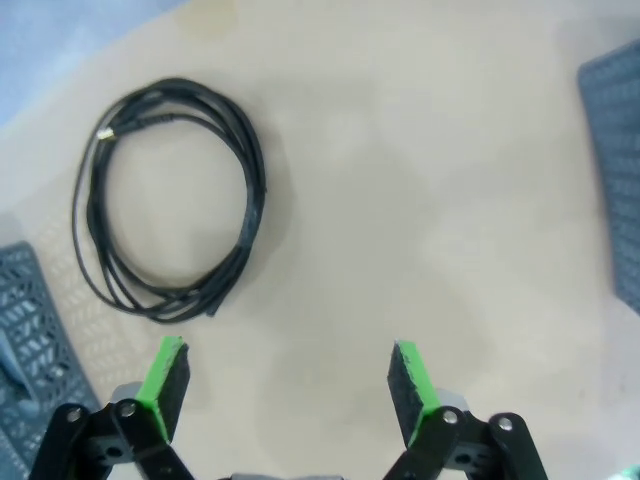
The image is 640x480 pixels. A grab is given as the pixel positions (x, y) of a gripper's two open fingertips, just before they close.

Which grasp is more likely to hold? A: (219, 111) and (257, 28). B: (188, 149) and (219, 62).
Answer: B

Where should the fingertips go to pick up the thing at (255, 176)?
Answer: [[86, 177], [119, 192]]

